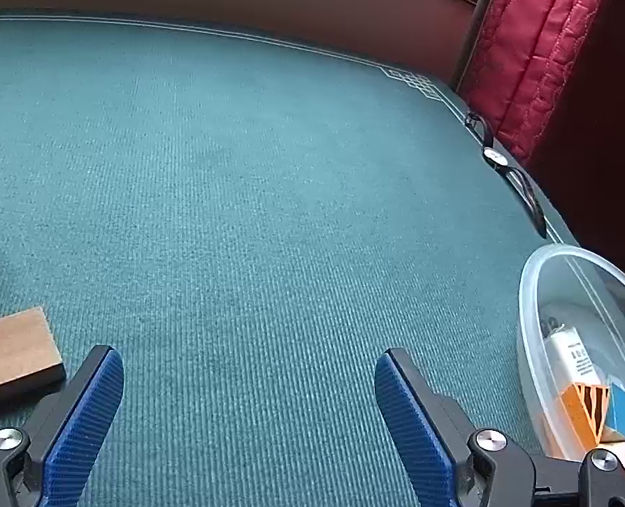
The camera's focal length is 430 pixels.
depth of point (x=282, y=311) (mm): 203
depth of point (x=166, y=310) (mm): 180
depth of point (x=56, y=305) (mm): 159
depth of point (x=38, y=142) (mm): 218
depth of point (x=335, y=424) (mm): 173
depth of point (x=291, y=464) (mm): 154
